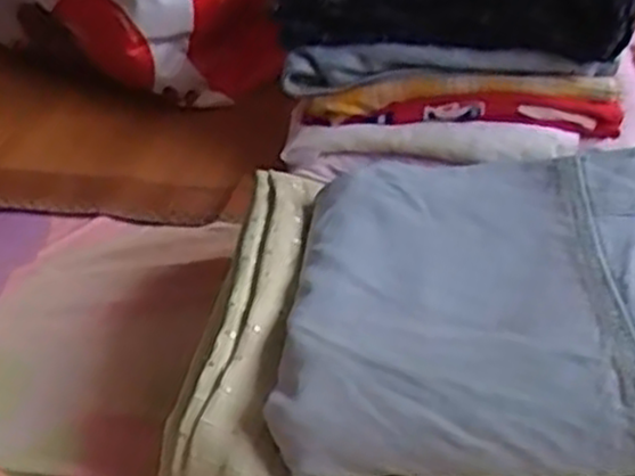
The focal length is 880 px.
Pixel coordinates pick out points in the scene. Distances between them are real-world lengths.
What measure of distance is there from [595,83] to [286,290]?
0.332 meters

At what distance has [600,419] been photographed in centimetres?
42.8

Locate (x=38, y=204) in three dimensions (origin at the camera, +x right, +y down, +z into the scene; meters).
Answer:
(-0.245, -0.030, 0.775)

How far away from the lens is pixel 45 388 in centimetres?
62.1

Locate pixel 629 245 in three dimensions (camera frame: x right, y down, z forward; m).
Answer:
(0.178, 0.004, 0.502)

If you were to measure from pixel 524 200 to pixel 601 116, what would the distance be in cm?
18.9

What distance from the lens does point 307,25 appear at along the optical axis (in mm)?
735

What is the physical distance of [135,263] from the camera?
708 mm

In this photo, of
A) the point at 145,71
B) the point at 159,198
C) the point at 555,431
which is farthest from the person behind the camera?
the point at 145,71

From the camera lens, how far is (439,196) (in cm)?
57.7

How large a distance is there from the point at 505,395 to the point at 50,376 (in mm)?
344

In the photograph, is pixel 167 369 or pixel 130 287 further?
pixel 130 287

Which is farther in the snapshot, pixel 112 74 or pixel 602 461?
pixel 112 74

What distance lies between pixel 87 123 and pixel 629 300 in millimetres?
631

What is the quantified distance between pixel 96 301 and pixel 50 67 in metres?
0.368

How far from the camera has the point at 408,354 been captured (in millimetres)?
472

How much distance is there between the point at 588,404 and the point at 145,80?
1.967 ft

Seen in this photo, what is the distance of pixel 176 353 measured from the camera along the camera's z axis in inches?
24.67

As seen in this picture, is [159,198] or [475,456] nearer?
[475,456]

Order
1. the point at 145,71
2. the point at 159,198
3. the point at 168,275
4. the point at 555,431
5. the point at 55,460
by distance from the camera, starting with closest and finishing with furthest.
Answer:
1. the point at 555,431
2. the point at 55,460
3. the point at 168,275
4. the point at 159,198
5. the point at 145,71

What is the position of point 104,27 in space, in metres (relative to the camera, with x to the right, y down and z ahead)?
(-0.211, -0.208, 0.876)

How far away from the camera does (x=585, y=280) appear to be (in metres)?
0.501

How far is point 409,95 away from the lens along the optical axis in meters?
0.730
